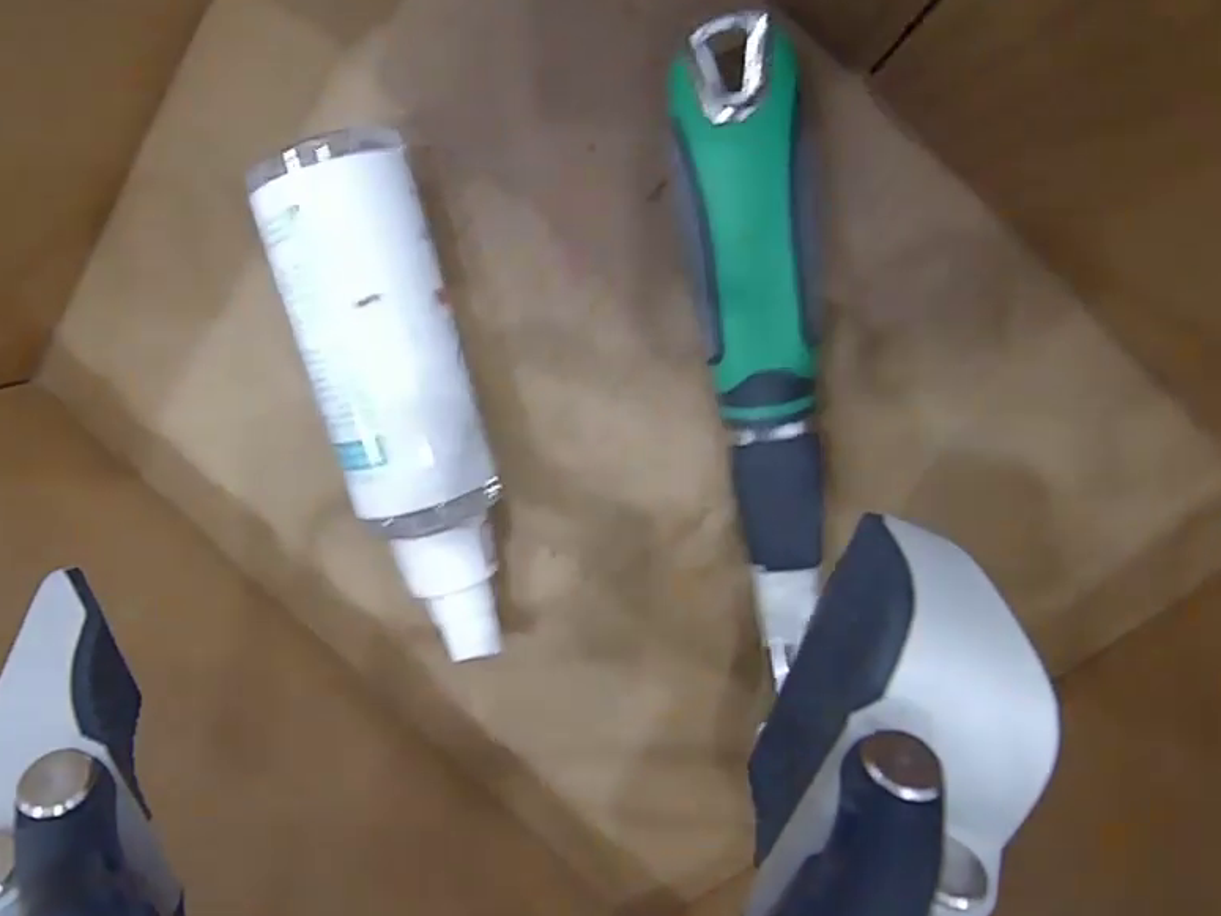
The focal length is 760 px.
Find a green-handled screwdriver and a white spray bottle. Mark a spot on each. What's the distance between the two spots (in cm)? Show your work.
Green-handled screwdriver: pixel (749, 246), depth ~ 16.3 cm
White spray bottle: pixel (371, 339), depth ~ 17.9 cm
Offset in the image plane ~ 8.7 cm
Depth offset = 17.9 - 16.3 = 1.6 cm
Straight-line distance = sqrt(offset in the image plane**2 + depth offset**2) = sqrt(8.7**2 + 1.6**2) = 8.8 cm
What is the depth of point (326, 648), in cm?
25.4
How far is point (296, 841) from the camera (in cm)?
20.2
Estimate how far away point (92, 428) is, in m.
0.25
